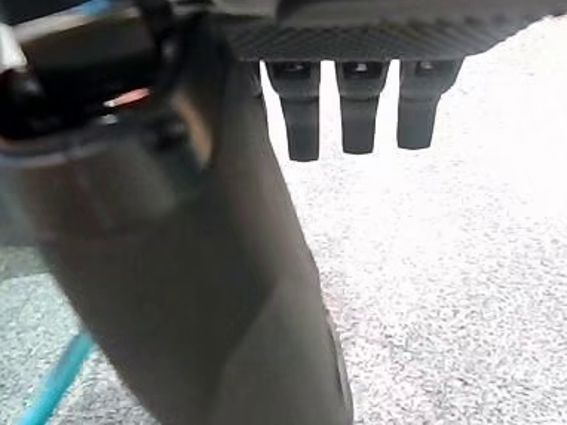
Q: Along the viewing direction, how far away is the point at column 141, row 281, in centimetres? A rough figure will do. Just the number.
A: 6
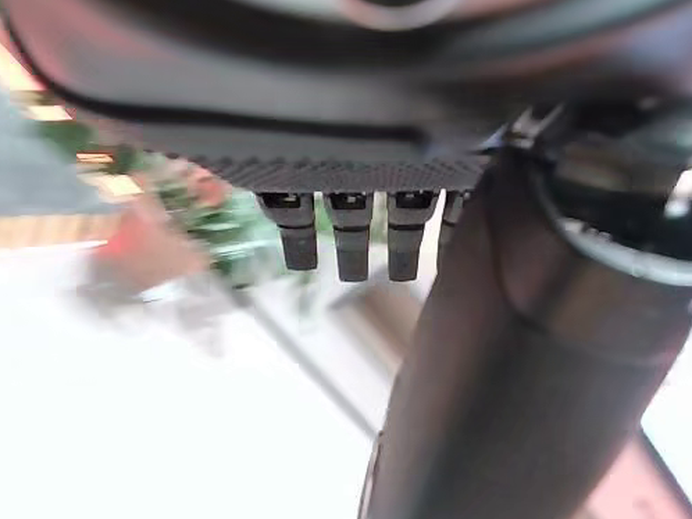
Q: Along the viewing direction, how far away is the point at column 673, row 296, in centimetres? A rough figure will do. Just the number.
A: 5
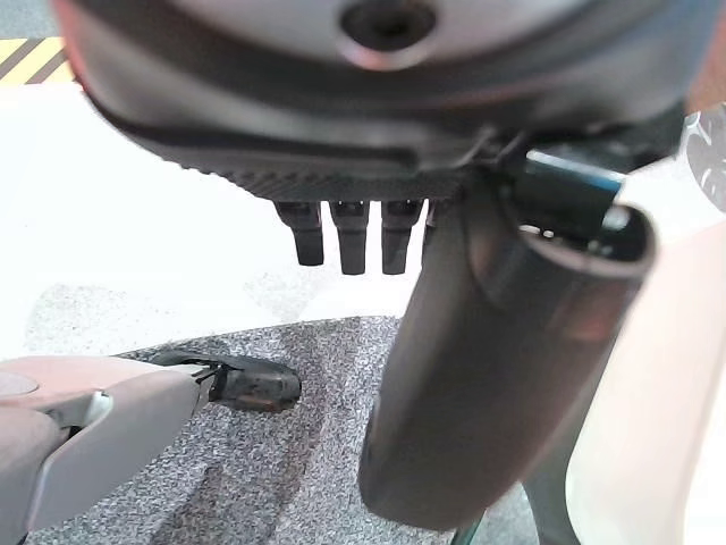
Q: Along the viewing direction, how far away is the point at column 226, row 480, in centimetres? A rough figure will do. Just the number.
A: 47
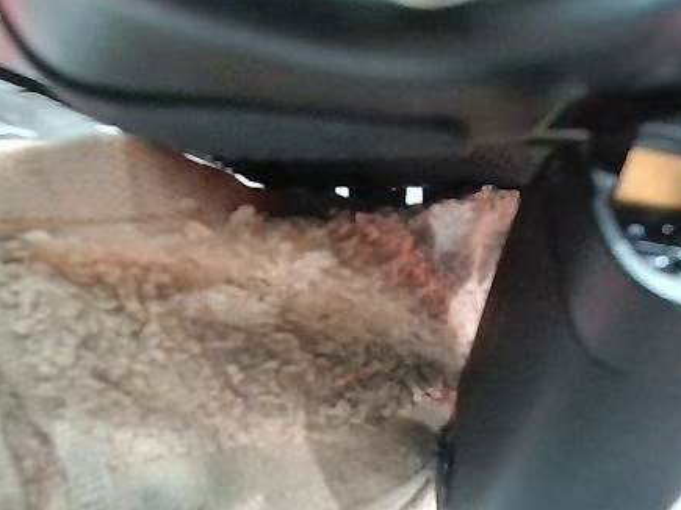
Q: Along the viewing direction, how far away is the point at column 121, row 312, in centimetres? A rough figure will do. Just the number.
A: 11
